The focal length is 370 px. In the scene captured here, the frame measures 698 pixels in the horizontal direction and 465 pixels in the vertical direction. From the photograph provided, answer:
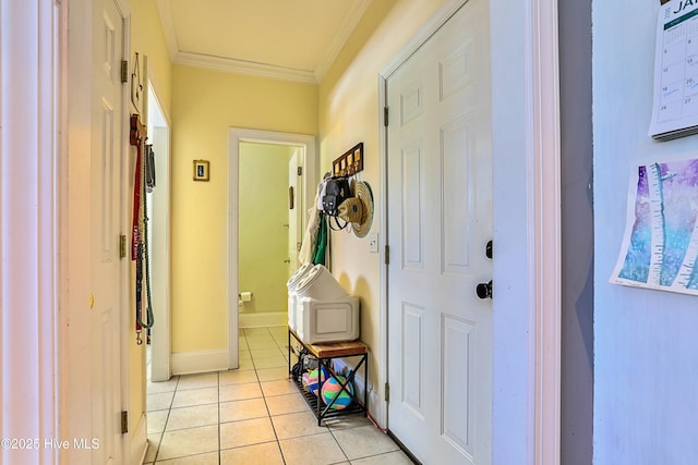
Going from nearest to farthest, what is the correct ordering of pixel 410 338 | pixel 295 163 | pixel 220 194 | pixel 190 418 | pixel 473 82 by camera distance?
pixel 473 82 < pixel 410 338 < pixel 190 418 < pixel 220 194 < pixel 295 163

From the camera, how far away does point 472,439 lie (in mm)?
1475

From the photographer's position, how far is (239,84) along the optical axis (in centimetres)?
342

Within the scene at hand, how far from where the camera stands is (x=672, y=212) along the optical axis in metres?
0.56

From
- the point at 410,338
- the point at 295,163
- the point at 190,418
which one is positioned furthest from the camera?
the point at 295,163

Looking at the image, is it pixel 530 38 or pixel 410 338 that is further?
pixel 410 338

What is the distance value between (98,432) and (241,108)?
9.24ft

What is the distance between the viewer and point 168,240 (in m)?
3.12

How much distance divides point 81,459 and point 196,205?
2672 mm

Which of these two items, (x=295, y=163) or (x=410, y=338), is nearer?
(x=410, y=338)

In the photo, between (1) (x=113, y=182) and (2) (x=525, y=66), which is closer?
(2) (x=525, y=66)

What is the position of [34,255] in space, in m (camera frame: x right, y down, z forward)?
(-0.58, 0.04, 0.68)

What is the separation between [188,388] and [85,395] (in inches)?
90.1

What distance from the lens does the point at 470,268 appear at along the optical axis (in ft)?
4.90

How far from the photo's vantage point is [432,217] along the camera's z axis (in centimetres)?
176

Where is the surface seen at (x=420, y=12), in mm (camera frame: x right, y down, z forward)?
(351, -1082, 1820)

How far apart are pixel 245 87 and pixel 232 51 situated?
328 mm

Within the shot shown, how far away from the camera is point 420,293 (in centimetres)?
187

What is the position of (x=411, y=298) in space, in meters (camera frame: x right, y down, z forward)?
(0.33, 0.35, 1.95)

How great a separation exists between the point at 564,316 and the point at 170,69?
346 centimetres

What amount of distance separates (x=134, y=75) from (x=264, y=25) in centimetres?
133

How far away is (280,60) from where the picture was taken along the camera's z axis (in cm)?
334

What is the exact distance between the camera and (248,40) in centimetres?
302
